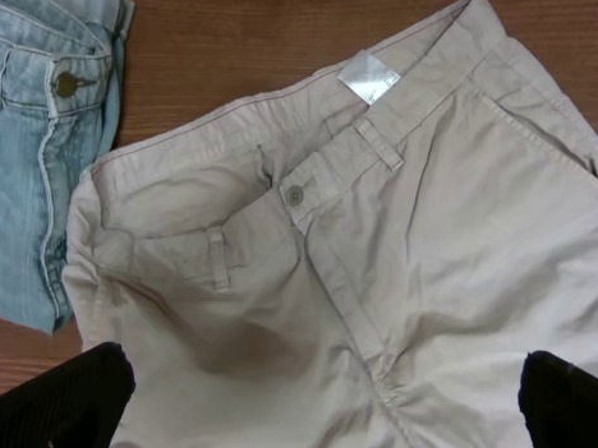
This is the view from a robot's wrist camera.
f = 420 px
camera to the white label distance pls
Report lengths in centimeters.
Looking through the camera, the white label is about 37 cm away.
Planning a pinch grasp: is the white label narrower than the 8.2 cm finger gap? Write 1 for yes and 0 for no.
1
